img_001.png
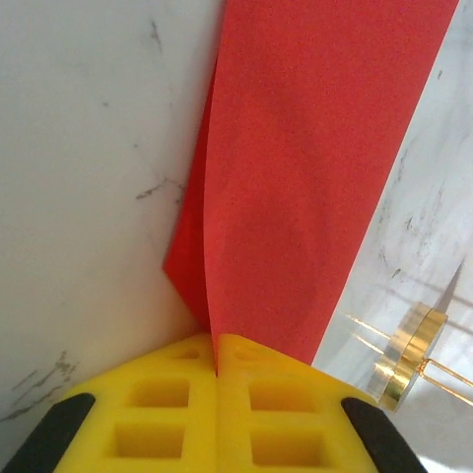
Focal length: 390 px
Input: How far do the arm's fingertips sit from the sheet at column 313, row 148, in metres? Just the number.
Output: 0.06
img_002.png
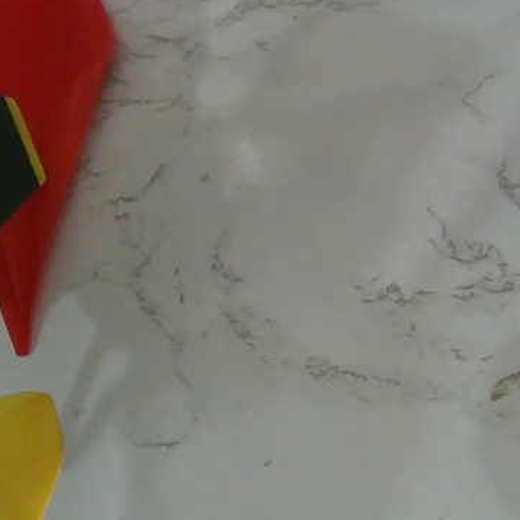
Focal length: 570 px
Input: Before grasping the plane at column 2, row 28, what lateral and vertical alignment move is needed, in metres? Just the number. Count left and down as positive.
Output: 0.15, -0.04
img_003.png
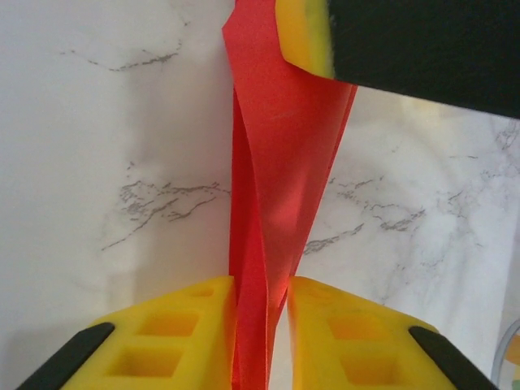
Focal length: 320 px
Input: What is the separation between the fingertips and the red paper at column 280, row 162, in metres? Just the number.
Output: 0.04
